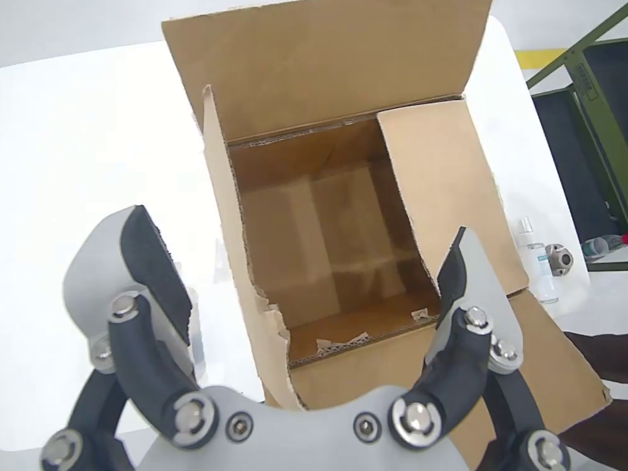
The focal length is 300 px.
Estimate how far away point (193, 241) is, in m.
0.452
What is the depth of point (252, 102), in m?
0.297
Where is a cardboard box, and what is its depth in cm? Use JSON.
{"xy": [347, 163], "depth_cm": 47.6}
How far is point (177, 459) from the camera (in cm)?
5.6
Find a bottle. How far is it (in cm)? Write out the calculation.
Position in the image: (534, 254)
Edges: (523, 217), (546, 303)
Size in pixels = √((546 − 523)² + (303 − 217)²) = 89 px
Physical size ≈ 14.2 cm
Depth = focal length × physical size ÷ size in pixels = 300 × 14.2 ÷ 89 = 47.9 cm
